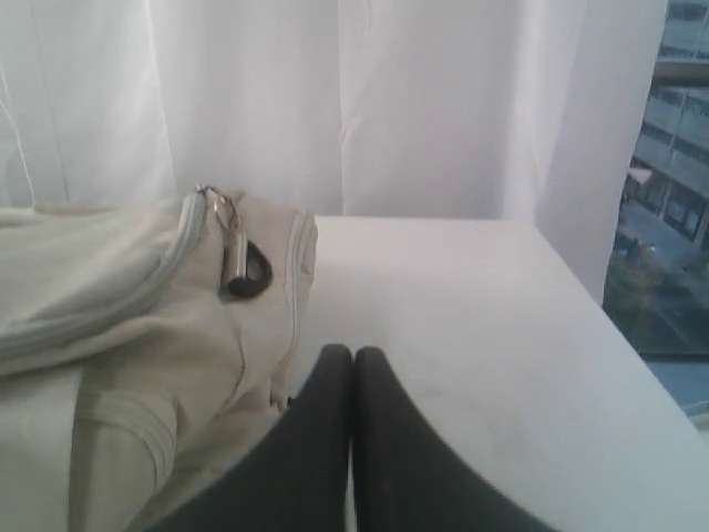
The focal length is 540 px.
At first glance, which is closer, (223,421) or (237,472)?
(237,472)

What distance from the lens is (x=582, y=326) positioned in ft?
1.709

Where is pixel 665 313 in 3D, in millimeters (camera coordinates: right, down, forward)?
(1203, 271, 2123)

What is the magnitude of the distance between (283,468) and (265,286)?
286mm

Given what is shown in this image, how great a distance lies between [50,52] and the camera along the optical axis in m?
0.726

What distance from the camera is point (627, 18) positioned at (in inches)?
26.46

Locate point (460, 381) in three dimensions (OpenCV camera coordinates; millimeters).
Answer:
(87, 113, 444)

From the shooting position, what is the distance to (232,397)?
0.299 metres

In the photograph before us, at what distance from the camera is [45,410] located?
235 millimetres

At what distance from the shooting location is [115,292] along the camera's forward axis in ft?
0.840

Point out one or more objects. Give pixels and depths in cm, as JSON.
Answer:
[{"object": "duffel bag", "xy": [123, 334], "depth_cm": 25.9}]

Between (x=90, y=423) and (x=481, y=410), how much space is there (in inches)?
11.02

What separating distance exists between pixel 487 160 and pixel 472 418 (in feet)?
1.528

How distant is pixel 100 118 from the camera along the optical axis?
0.763 m

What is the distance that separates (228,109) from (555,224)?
49.1cm

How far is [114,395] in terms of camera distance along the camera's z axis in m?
0.243

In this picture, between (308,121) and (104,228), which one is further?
(308,121)

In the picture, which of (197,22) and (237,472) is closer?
(237,472)
